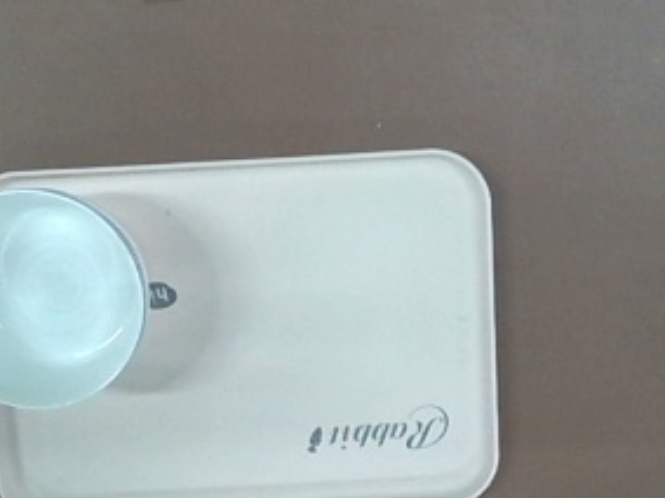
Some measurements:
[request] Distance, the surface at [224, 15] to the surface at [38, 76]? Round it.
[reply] Roughly 11 centimetres.
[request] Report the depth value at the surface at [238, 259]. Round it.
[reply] Roughly 54 centimetres.
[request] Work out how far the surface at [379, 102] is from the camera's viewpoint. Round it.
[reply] Roughly 53 centimetres.
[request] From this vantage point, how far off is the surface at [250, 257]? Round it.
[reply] Roughly 54 centimetres.
